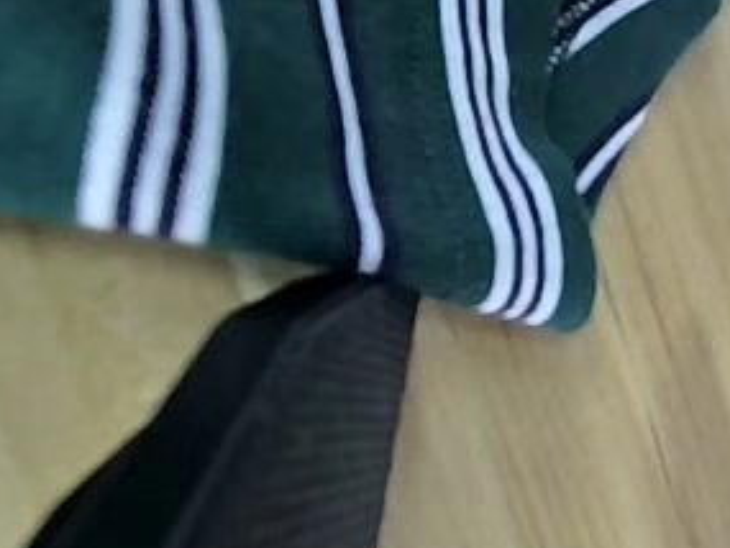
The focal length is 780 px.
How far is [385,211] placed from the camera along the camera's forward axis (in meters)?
0.09

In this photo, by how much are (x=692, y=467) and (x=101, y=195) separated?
101mm

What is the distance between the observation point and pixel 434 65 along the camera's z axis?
9.8 cm

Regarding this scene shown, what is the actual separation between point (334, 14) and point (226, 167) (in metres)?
0.02

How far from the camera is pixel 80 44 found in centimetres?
8.5

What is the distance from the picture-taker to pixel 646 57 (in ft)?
0.39

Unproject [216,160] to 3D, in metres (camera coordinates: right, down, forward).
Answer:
(-0.016, -0.013, 0.090)

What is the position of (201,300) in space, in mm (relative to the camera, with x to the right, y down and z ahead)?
(-18, 3, 93)

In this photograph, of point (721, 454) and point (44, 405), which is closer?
point (44, 405)

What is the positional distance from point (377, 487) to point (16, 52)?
6.1cm

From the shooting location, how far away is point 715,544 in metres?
0.13

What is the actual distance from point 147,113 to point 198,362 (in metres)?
0.03

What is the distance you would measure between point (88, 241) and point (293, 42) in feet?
0.10

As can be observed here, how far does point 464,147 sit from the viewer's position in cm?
9.9

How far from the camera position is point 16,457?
0.295 ft

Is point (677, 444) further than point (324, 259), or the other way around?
point (677, 444)

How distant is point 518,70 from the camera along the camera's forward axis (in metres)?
0.11

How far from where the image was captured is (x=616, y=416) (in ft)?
0.39

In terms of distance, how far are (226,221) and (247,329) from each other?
0.59 inches

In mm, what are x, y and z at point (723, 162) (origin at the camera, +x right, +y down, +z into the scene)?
(65, -20, 132)

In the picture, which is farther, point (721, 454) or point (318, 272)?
point (721, 454)
